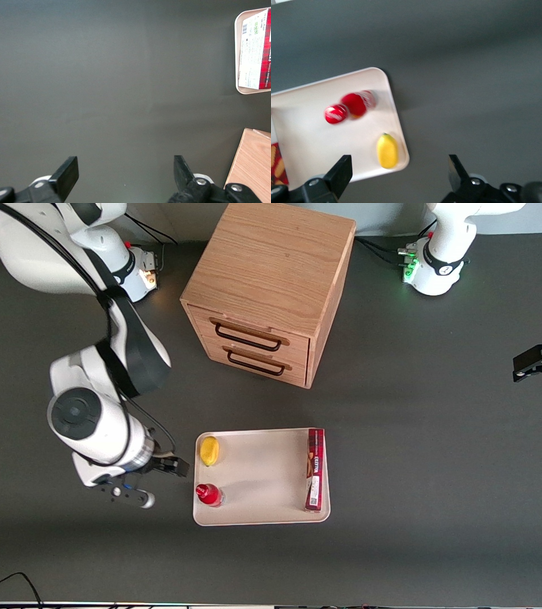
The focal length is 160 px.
How far is pixel (411, 7) from me, looking through this camera in centimetres? Digits only.
Answer: 38.1
Estimate the distance between the camera and pixel (388, 72). Give it in centimetres. Digits only.
Answer: 39.6
Check whether the distance from the camera to pixel (481, 171) is below 92 centimetres.
Answer: yes
How far is pixel (322, 39) from me, looking through this camera in centimetres? Digits only.
Answer: 38.4
does the tray at (309, 127) sit further than 30 centimetres away from the lens
Answer: yes
Under 22 centimetres from the camera, pixel (452, 149)?
Answer: no
